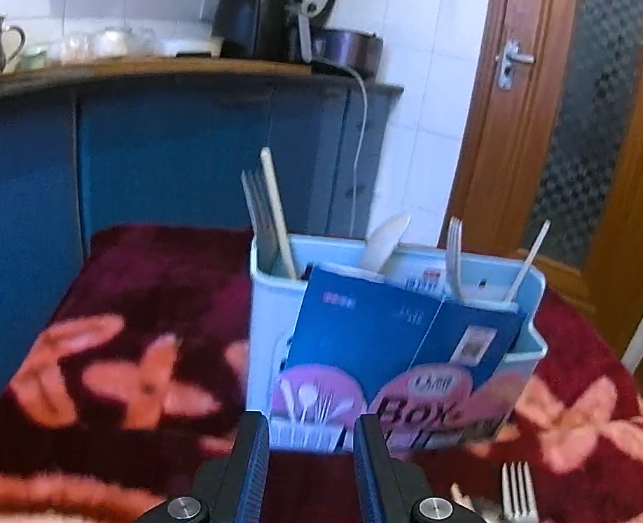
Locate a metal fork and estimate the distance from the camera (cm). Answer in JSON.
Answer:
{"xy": [519, 496], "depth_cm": 22.3}

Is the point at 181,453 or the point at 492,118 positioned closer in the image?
the point at 181,453

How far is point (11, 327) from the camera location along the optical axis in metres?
0.48

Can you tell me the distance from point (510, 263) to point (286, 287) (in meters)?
0.17

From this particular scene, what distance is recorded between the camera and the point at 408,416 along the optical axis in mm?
237

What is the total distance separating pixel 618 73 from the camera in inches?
43.29

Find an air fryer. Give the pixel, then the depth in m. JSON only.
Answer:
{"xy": [255, 16], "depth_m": 1.029}

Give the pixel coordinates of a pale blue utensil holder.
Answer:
(524,345)

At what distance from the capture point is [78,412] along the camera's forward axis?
0.26 metres

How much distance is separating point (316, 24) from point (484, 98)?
66.2cm

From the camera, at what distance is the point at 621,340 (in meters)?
1.35

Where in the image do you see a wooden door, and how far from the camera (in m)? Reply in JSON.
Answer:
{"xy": [591, 79], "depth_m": 1.156}

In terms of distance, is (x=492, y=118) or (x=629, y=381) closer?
(x=629, y=381)

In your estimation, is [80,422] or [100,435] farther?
[80,422]

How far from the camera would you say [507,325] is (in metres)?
0.22

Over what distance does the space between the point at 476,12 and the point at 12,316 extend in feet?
5.12

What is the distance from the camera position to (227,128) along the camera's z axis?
79.1cm

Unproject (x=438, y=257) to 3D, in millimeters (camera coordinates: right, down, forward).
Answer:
(76, -3, 274)

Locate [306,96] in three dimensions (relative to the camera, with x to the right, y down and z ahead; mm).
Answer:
(-35, -404, 1002)

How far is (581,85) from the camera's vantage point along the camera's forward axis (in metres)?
1.18

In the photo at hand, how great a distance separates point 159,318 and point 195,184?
0.47 m
